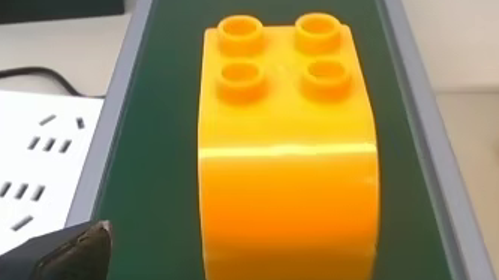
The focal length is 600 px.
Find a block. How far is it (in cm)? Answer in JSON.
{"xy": [286, 160], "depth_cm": 10.6}
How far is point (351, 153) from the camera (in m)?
0.11
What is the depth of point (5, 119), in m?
0.24
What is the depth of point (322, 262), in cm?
11.3
